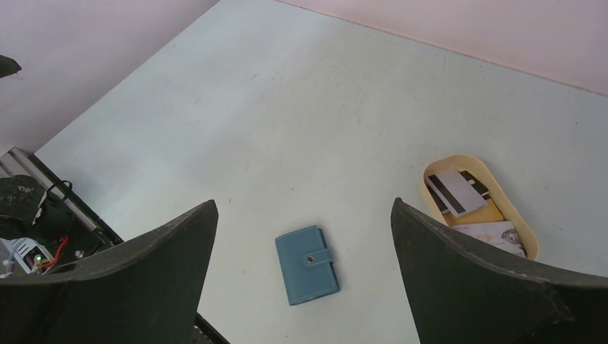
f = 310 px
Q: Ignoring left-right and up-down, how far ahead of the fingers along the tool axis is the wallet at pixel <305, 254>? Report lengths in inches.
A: About 4.6 inches, forward only.
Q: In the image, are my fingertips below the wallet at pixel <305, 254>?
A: No.
